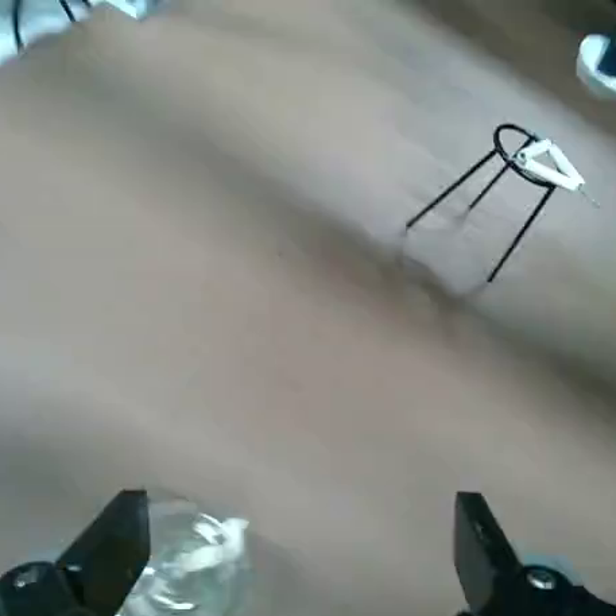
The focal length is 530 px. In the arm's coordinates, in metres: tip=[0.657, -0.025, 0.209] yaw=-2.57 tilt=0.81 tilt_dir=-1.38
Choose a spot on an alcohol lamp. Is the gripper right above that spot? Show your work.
Alcohol lamp: pixel (189, 566)
Spot straight below the gripper: (200, 597)
Gap right in the picture ~ -0.009 m
Gap up in the picture ~ 0.017 m
Picture right, in the arm's axes = (cos(yaw), sin(yaw)) = (cos(-2.57), sin(-2.57)) = (-0.841, -0.541)
Picture up, in the arm's axes = (-sin(yaw), cos(yaw)) = (0.541, -0.841)
Move = gap right * picture right + gap up * picture up = -0.009 * (-0.841, -0.541) + 0.017 * (0.541, -0.841) = (0.017, -0.009) m
Goal = tip + move = (0.657, -0.025) + (0.017, -0.009) = (0.674, -0.034) m
Distance to move = sqrt(0.017**2 + (-0.009)**2) = 0.019 m
Lined up (within 0.02 m)? 0.019 < 0.02, so yes
